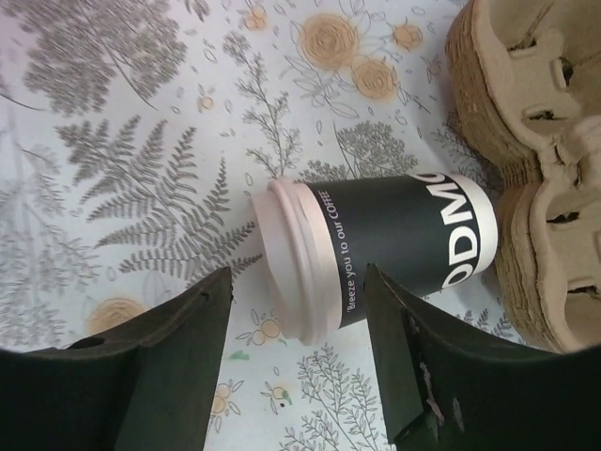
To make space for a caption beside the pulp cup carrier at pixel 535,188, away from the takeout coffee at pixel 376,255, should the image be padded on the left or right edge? right
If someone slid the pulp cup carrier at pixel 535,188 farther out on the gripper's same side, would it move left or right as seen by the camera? right
